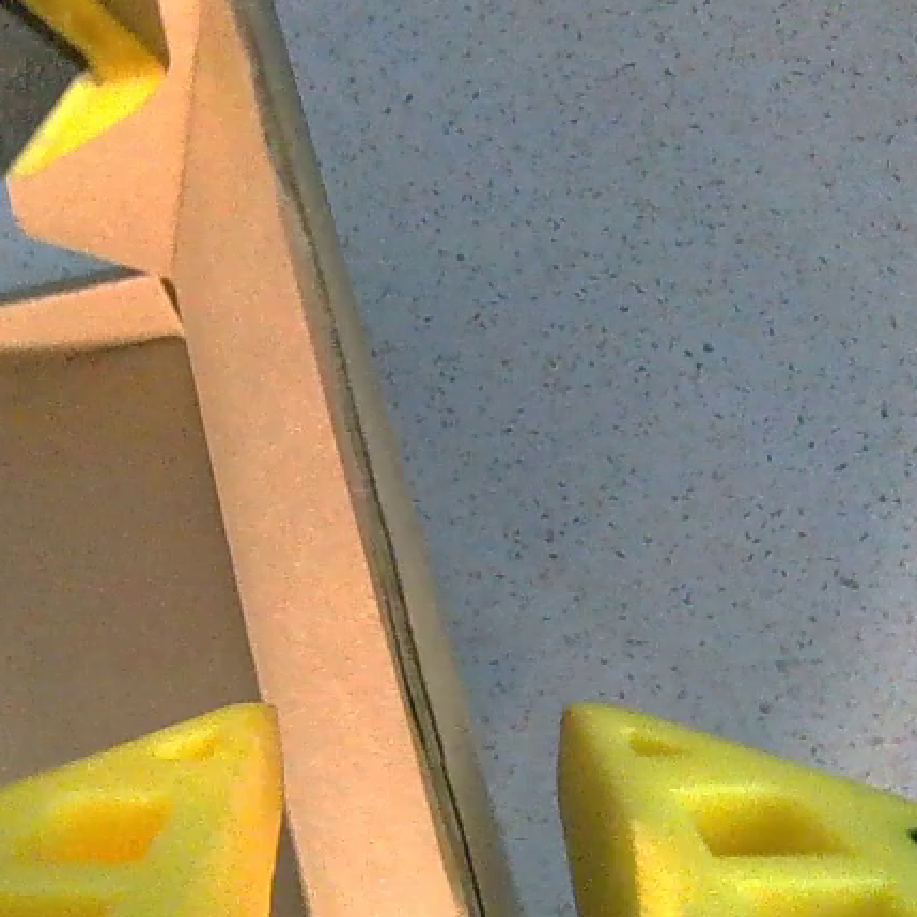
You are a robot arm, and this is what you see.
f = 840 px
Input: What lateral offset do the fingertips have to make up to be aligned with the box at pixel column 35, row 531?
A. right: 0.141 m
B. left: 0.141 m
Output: B.
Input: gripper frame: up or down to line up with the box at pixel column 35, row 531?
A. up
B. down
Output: B.
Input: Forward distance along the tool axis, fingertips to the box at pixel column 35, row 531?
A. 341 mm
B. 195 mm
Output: B.
